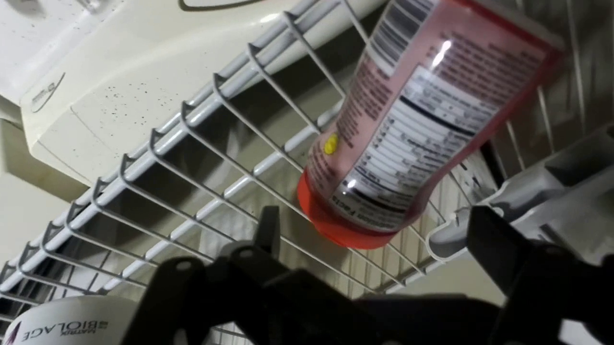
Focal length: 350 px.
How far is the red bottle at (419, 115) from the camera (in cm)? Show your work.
Actual span ≈ 6.3 cm
Edge pixels: (360, 60), (465, 158)
Span in the image = √((465 − 360)² + (158 − 60)²) = 144 px
Depth = focal length × actual span ÷ span in the image = 350 × 6.3 ÷ 144 = 15.3 cm
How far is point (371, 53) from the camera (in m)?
0.149
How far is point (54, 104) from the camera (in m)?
0.408
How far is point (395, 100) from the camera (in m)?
0.142
